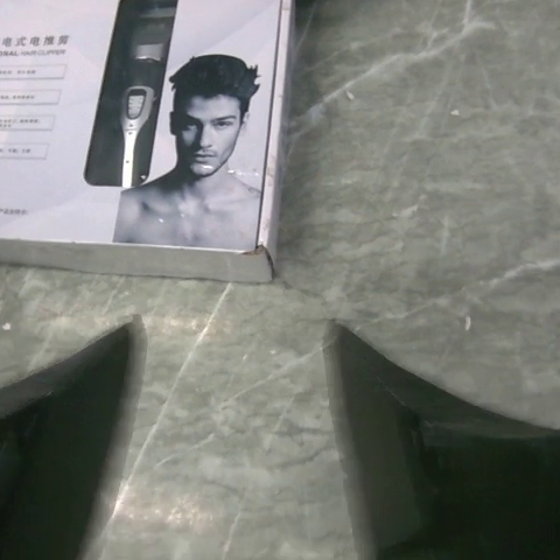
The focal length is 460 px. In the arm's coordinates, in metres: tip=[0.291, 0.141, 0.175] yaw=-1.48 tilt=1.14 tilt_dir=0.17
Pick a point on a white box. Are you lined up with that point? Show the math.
White box: pixel (28, 160)
Going straight down, the gripper lands at: (287, 367)
Error right in the picture ≈ -0.163 m
Error up in the picture ≈ 0.132 m
Picture right, in the arm's axes = (cos(yaw), sin(yaw)) = (cos(-1.48), sin(-1.48)) = (0.091, -0.996)
Picture up, in the arm's axes = (-sin(yaw), cos(yaw)) = (0.996, 0.091)
Move = error right × picture right + error up × picture up = -0.163 × (0.091, -0.996) + 0.132 × (0.996, 0.091) = (0.117, 0.174) m
Goal = tip + move = (0.291, 0.141) + (0.117, 0.174) = (0.408, 0.315) m
Distance to move = √(0.117² + 0.174²) = 0.210 m
Lined up (within 0.02 m)? 0.210 ≥ 0.02, so no
